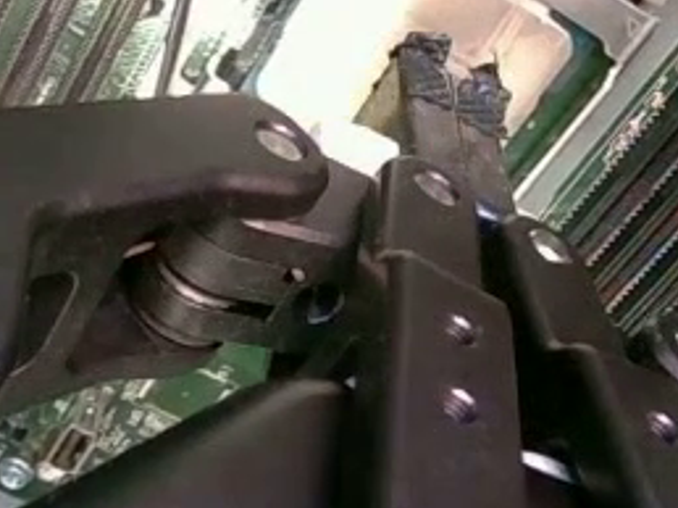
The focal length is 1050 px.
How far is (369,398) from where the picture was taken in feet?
0.28

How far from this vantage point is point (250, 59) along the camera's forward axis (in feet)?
0.58

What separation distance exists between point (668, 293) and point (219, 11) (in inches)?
4.01

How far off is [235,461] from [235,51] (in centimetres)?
11.1

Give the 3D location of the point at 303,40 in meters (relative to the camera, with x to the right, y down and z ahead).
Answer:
(-0.006, -0.035, 0.172)

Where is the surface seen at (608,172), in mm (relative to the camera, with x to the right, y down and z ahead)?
(49, -15, 191)

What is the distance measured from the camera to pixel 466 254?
0.371ft

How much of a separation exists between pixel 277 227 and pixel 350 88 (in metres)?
0.07

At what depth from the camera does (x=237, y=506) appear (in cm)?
7.5

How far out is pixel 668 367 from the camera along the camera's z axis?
0.12 m

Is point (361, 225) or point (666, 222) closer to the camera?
point (361, 225)

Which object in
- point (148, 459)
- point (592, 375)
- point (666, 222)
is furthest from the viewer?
point (666, 222)

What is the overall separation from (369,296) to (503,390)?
1.8 cm

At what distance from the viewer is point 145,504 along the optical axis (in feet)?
0.23

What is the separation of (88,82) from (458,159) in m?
0.08

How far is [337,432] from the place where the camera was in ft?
0.28

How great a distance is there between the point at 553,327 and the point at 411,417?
3.4 cm

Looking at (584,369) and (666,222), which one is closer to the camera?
(584,369)

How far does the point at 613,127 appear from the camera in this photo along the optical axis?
0.611 ft

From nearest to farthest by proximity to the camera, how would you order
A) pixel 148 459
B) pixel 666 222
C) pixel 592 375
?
1. pixel 148 459
2. pixel 592 375
3. pixel 666 222

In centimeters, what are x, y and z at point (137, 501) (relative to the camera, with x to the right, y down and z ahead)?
(-1.3, 1.7, 7.1)

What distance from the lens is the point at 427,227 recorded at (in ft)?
0.37
